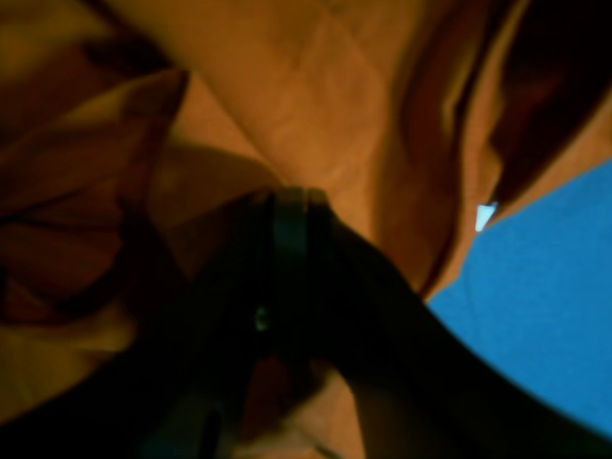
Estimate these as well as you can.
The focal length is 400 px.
(1) distance camera the small white tag at <486, 215>
A. 85 mm B. 159 mm
Solution: B. 159 mm
(2) distance camera the t-shirt at <308, 109>
A. 85 mm B. 137 mm C. 52 mm
Solution: B. 137 mm
(3) distance camera the spot at pixel <598, 294>
A. 190 mm B. 385 mm C. 94 mm
Solution: A. 190 mm
(4) distance camera the spot at pixel <372, 178>
A. 80 mm B. 43 mm C. 283 mm D. 151 mm
Solution: D. 151 mm
(5) distance camera the spot at pixel <99, 166>
A. 206 mm B. 118 mm
Solution: B. 118 mm
(6) distance camera the spot at pixel <123, 179>
A. 120 mm B. 44 mm C. 200 mm D. 72 mm
Solution: A. 120 mm
